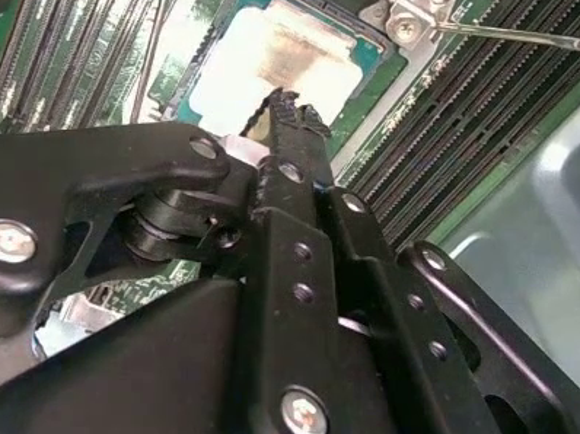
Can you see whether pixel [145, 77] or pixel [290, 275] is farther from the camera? The farther one is pixel [145, 77].
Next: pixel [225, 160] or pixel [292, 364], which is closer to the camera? Pixel [292, 364], it seems.
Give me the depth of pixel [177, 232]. Roughly 109mm from the viewpoint.
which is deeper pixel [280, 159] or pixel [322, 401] Pixel [280, 159] is deeper.
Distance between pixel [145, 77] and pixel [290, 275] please I'd say 114mm.
